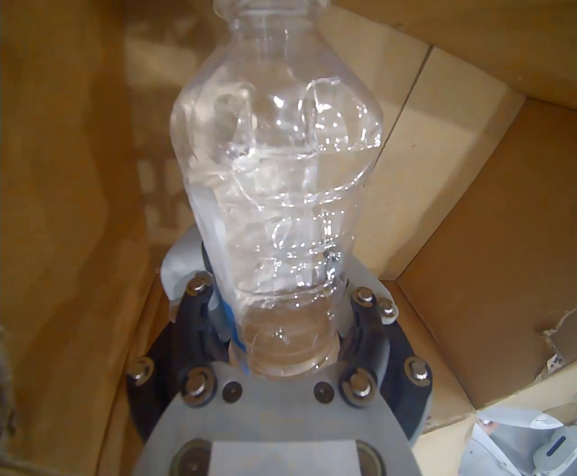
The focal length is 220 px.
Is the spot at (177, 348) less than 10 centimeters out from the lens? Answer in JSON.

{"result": true}

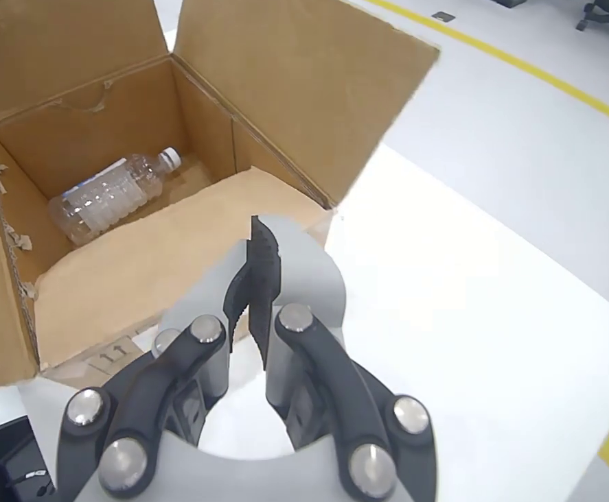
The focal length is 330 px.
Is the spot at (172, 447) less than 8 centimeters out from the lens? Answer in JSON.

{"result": true}

